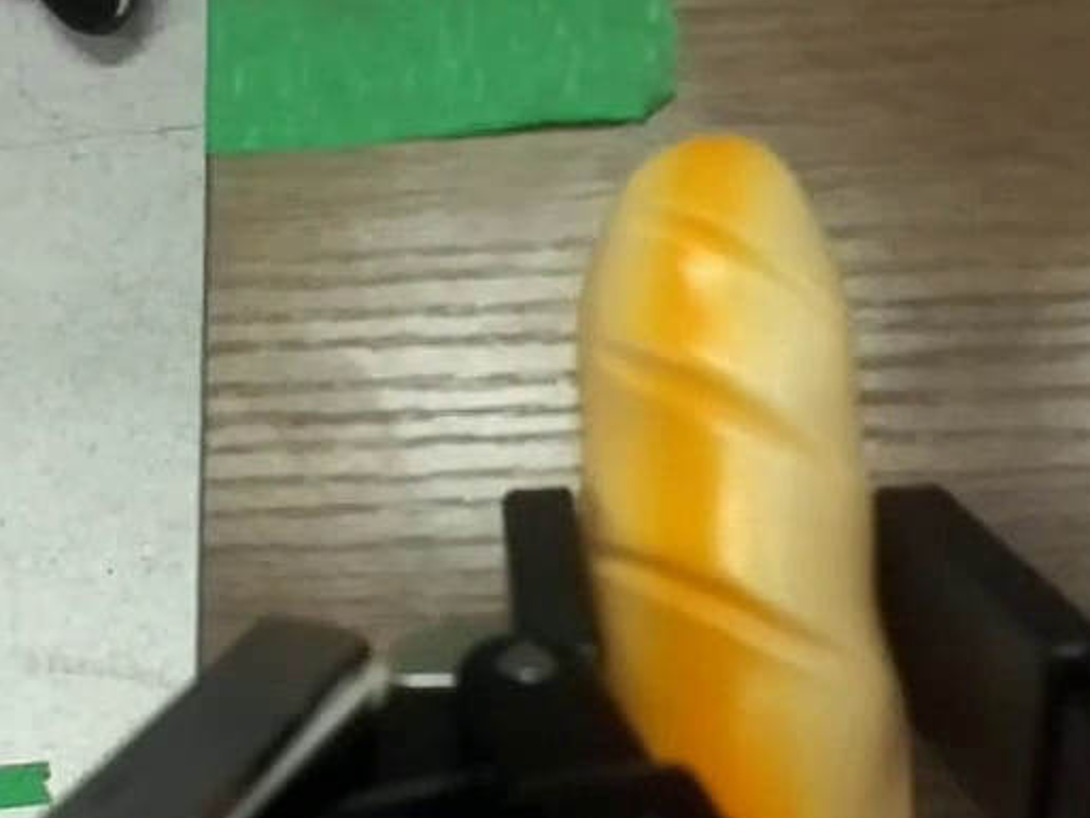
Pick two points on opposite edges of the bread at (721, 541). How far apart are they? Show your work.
Physical size ≈ 2.8 cm
Opposite edges: (588, 560), (873, 521)
Size in the image = √((873 - 588)² + (560 - 521)²) = 288 px
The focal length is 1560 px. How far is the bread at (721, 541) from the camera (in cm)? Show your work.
Depth = focal length × physical size / size in the image = 1560 × 2.8 / 288 = 15.2 cm
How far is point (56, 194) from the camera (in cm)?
99.2
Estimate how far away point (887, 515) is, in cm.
15.9
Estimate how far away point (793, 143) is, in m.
0.198
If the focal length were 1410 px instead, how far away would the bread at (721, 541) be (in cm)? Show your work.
Depth = focal length × physical size / size in the image = 1410 × 2.8 / 288 = 13.7 cm
